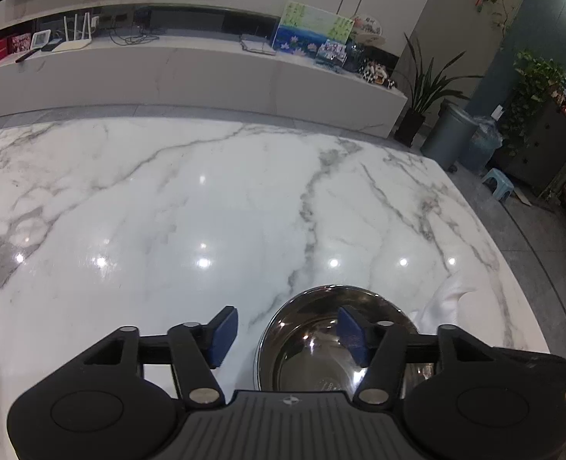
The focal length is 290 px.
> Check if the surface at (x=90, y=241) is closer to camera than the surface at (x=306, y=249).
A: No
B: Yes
B
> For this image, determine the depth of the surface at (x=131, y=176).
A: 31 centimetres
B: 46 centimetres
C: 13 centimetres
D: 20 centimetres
A
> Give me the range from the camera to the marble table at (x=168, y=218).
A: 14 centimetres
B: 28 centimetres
B
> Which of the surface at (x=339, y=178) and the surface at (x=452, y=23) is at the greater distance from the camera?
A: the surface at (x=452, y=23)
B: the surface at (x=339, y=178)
A
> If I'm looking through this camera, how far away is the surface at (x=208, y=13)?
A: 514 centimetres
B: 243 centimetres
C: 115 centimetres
C
